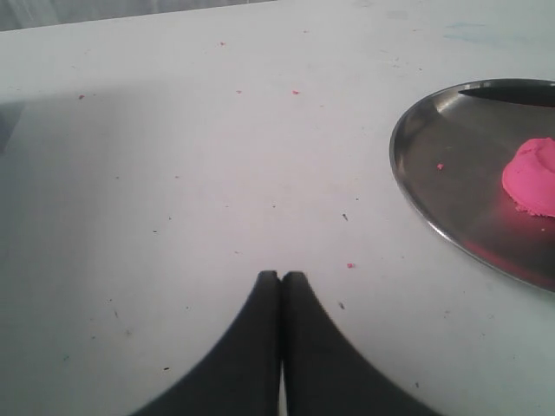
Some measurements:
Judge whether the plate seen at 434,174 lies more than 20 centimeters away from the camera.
yep
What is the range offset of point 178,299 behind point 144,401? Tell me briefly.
4.5 centimeters more distance.
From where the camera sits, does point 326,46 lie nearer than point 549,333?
nope
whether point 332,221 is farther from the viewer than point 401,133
nope
